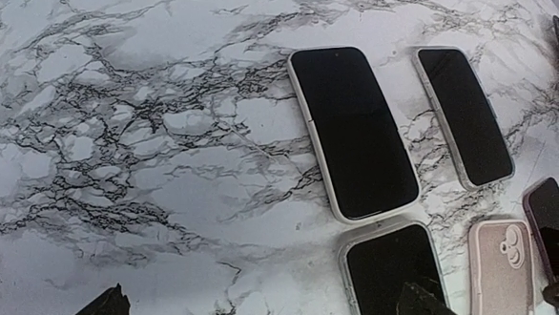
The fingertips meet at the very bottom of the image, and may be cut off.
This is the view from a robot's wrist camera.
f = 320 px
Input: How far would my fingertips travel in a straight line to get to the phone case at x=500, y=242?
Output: The gap is 258 mm.
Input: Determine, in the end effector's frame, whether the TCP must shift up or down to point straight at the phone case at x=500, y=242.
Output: It's down in the gripper's frame.
